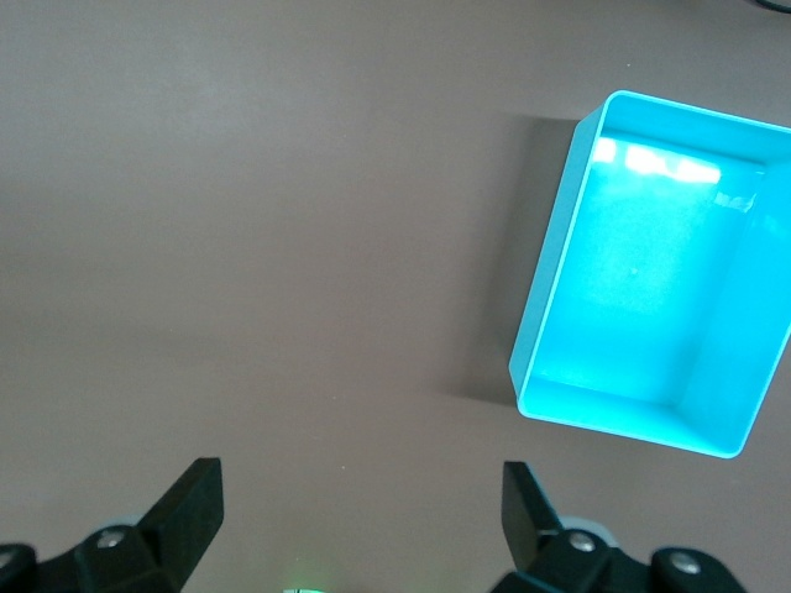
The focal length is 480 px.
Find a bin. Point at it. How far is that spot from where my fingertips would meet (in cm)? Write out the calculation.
Where the fingertips would meet: pixel (366, 472), depth ≈ 16.4 cm
Bin: pixel (543, 309), depth ≈ 44.2 cm
Ahead = object depth - fingertip depth = 44.2 - 16.4 = 27.8 cm
Right of the fingertips ≈ 14.5 cm
Down from the fingertips ≈ -5.0 cm
Total distance = √(ahead² + right² + down²) = √(27.8² + 14.5² + (-5.0)²) = 31.8 cm
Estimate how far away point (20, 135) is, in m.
0.534
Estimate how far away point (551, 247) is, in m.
0.475
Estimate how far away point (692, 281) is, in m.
0.552
